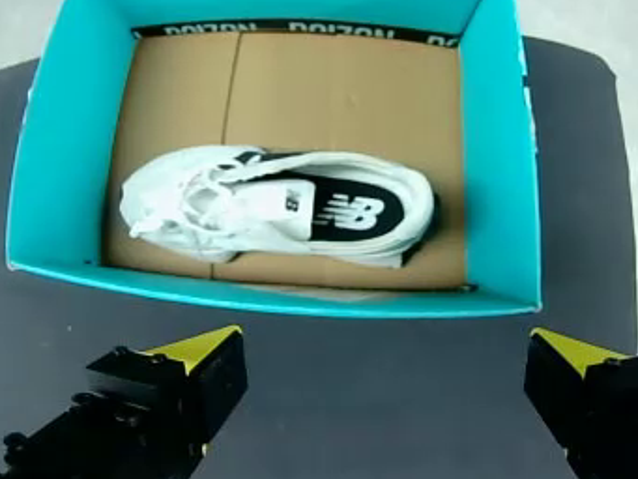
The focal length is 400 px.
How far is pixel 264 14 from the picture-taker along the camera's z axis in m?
0.367

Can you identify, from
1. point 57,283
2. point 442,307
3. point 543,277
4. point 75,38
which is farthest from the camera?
point 57,283

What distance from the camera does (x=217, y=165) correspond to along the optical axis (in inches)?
12.58

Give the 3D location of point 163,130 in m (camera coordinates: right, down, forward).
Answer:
(-0.176, -0.115, 0.405)

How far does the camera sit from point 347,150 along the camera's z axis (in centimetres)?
39.1

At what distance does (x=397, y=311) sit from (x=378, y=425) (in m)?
0.213

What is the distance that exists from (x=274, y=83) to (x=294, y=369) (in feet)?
0.975

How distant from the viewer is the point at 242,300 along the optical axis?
25.6 cm

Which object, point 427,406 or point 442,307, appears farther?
point 427,406

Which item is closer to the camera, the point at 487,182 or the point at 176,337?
the point at 487,182

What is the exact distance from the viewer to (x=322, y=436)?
0.382m

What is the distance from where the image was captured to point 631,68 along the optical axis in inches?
44.48

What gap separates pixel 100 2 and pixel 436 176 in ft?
1.322

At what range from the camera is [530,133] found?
0.232 meters

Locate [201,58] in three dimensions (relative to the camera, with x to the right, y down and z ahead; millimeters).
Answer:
(-142, -199, 405)

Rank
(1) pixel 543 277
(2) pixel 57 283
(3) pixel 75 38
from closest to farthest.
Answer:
(3) pixel 75 38, (1) pixel 543 277, (2) pixel 57 283

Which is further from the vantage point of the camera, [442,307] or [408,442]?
[408,442]

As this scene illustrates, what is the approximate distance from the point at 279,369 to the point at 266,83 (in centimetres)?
29.7

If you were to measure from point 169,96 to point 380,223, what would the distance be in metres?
0.276

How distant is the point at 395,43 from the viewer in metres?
0.392

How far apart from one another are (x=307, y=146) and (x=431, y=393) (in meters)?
0.284

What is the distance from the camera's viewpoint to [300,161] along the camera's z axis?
0.304m

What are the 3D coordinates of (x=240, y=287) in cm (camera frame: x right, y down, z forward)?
(-7.1, 4.3, 35.1)
